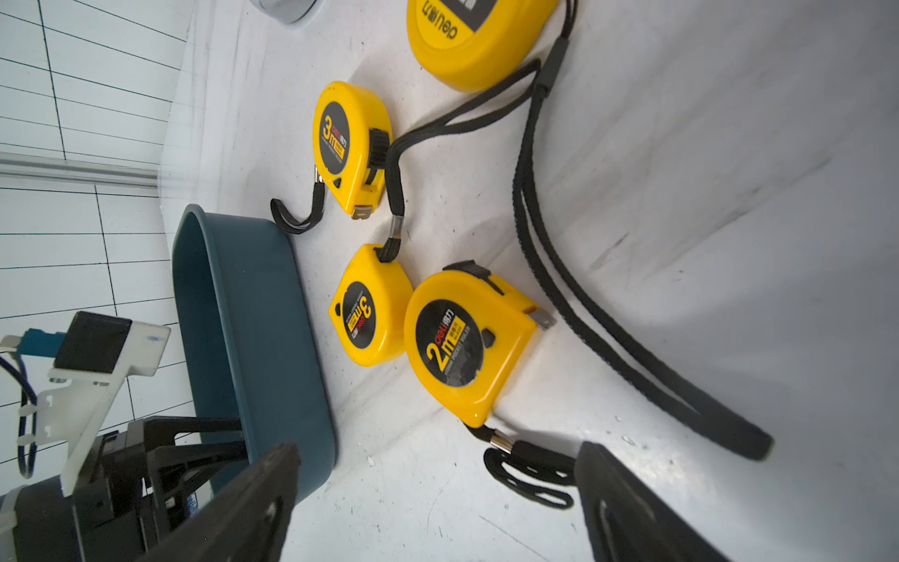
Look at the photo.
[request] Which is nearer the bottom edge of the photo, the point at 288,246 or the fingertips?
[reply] the fingertips
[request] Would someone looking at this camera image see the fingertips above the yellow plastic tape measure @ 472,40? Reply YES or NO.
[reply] NO
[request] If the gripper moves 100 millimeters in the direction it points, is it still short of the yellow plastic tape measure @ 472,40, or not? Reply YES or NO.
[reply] NO
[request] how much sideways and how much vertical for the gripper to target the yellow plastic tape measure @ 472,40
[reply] right: 11 millimeters, then up: 109 millimeters
